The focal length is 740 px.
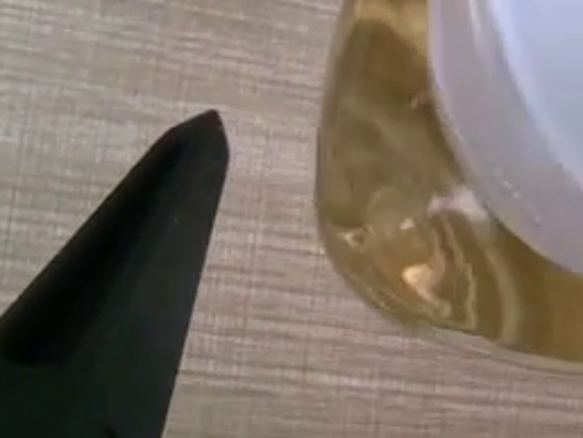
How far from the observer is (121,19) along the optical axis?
22.7 centimetres

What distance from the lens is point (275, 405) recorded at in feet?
0.726

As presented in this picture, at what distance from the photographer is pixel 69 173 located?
227 mm

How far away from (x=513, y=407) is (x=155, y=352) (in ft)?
0.489

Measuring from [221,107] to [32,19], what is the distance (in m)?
0.058

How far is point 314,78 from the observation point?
222mm

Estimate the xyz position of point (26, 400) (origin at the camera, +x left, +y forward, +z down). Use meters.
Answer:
(0.024, 0.078, 0.017)

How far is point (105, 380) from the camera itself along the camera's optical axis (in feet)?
0.277

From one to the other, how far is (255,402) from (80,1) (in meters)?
0.126

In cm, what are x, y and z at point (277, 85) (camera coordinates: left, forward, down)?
(0.3, 22.3, -4.0)

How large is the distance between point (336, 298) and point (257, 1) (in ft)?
0.298

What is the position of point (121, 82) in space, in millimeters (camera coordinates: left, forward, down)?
(47, 226, -40)

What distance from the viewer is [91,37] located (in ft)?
0.746

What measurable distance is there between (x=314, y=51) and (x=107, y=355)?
0.505 ft

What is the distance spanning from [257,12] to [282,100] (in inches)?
1.09

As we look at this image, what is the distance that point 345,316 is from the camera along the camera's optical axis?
0.722 ft

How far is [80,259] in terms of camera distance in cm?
9.4

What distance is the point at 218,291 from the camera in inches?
8.76
